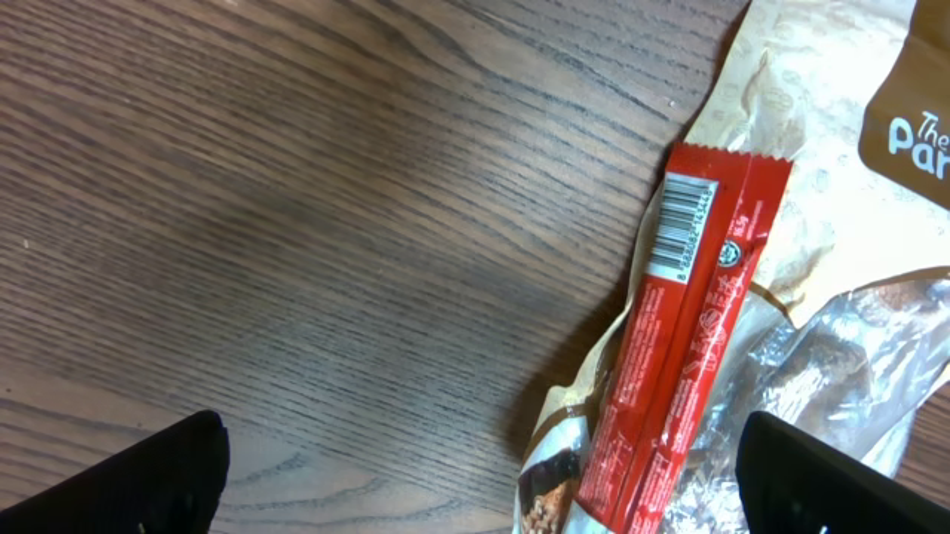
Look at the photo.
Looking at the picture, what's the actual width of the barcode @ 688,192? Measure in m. 0.013 m
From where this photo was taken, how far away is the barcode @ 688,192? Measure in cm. 14.8 cm
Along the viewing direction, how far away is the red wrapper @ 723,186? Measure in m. 0.144 m
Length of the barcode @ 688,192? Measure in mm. 32 mm
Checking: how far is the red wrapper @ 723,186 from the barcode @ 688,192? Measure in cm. 1.0 cm
